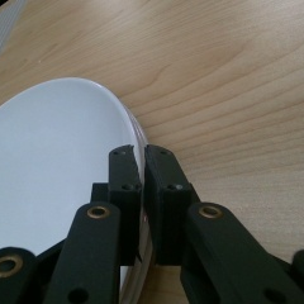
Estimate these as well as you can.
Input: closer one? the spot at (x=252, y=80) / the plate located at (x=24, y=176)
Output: The spot at (x=252, y=80)
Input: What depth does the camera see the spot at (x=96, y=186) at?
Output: 8.6 cm
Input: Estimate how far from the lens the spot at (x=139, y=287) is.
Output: 9.1 cm
